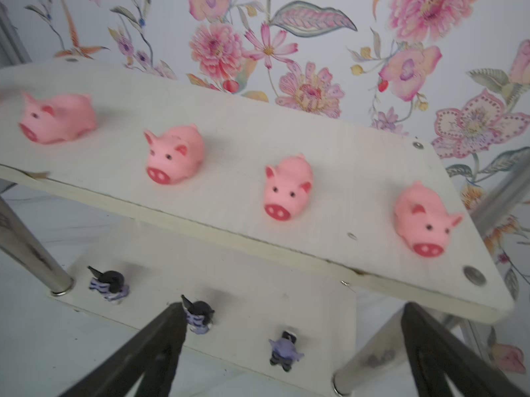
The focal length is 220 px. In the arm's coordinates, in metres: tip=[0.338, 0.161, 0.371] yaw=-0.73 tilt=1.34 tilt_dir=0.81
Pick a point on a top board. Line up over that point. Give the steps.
Top board: at (341, 240)
Going straight down, the gripper lands at: (286, 326)
Offset right in the picture ≈ 0.036 m
Offset up in the picture ≈ 0.050 m
Picture right, in the arm's axes = (cos(yaw), sin(yaw)) = (cos(-0.73), sin(-0.73)) = (0.745, -0.667)
Picture up, in the arm's axes = (-sin(yaw), cos(yaw)) = (0.667, 0.745)
Move = offset right × picture right + offset up × picture up = 0.036 × (0.745, -0.667) + 0.050 × (0.667, 0.745) = (0.060, 0.013) m
Target = tip + move = (0.338, 0.161) + (0.060, 0.013) = (0.398, 0.174) m
Distance to move = √(0.060² + 0.013²) = 0.061 m
Lined up already (within 0.02 m)? 0.061 ≥ 0.02, so no
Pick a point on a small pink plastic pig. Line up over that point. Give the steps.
Small pink plastic pig: at (425, 224)
Going straight down, the gripper lands at: (286, 326)
Offset right in the picture ≈ 0.082 m
Offset up in the picture ≈ 0.049 m
Picture right, in the arm's axes = (cos(yaw), sin(yaw)) = (cos(-0.73), sin(-0.73)) = (0.745, -0.667)
Picture up, in the arm's axes = (-sin(yaw), cos(yaw)) = (0.667, 0.745)
Move = offset right × picture right + offset up × picture up = 0.082 × (0.745, -0.667) + 0.049 × (0.667, 0.745) = (0.094, -0.018) m
Target = tip + move = (0.338, 0.161) + (0.094, -0.018) = (0.432, 0.143) m
Distance to move = √(0.094² + (-0.018)²) = 0.096 m
Lined up already (within 0.02 m)? 0.096 ≥ 0.02, so no
